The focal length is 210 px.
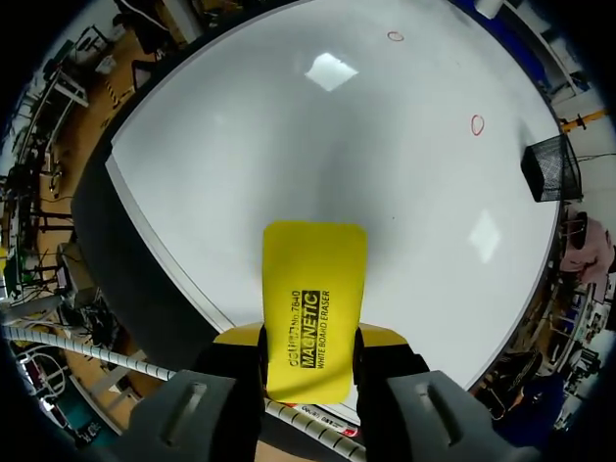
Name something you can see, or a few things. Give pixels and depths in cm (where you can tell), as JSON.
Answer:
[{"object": "mesh holder", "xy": [552, 166]}, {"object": "eraser", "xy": [314, 296], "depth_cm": 8.5}]

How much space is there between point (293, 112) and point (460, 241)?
199mm

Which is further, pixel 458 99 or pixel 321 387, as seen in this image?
pixel 458 99

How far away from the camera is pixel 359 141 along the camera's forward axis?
0.530ft

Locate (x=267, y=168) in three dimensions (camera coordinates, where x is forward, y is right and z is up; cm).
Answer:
(16.0, -3.2, 5.0)

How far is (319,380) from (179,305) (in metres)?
0.146

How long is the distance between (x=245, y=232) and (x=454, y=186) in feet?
0.654

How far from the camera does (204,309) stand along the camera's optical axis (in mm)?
157

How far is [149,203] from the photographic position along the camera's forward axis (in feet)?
0.518

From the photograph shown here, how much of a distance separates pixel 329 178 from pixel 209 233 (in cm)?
10.9

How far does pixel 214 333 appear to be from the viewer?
0.516 ft

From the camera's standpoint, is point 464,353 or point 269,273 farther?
point 464,353

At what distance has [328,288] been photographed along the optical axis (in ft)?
0.280

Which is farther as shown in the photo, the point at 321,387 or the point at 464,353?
the point at 464,353

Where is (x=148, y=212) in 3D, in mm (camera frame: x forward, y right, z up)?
(158, -156, 19)

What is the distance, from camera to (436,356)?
0.160 metres

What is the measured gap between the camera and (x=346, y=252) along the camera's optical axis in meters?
0.088

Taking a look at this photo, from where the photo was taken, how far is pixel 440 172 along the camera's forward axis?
16.3 cm
